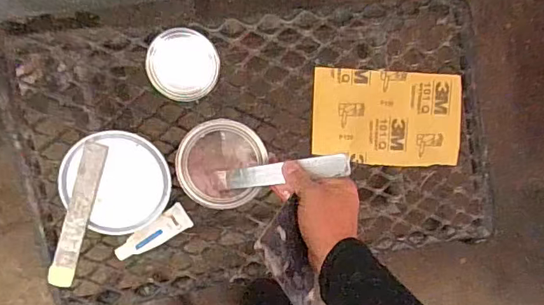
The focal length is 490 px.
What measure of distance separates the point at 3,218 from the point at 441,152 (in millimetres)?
986

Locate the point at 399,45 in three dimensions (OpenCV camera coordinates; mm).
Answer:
(190, -159, 728)

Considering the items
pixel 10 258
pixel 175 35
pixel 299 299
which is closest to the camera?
pixel 299 299

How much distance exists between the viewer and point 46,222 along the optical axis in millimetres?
680

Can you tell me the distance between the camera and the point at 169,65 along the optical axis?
26.96 inches

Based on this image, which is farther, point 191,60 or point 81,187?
point 191,60

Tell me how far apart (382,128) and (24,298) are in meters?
0.94

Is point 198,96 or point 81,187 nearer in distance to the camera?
point 81,187

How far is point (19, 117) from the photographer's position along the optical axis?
679 mm

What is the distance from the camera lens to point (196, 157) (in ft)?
2.10

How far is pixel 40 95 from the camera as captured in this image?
68.5cm

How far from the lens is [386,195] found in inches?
28.96

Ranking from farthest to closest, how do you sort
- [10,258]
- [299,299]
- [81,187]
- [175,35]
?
[10,258] > [175,35] > [81,187] > [299,299]

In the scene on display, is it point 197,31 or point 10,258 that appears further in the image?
point 10,258

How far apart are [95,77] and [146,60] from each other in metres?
0.07

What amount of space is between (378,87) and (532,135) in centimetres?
79.4

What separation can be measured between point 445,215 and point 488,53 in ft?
2.41

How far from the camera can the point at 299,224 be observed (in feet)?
1.61

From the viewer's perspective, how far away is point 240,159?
65.5 centimetres

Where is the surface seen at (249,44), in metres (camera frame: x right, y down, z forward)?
(-0.029, -0.149, 0.705)

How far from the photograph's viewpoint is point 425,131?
725 millimetres

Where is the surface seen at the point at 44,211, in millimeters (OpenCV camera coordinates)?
(-300, 80, 682)

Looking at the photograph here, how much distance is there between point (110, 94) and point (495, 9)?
40.69 inches
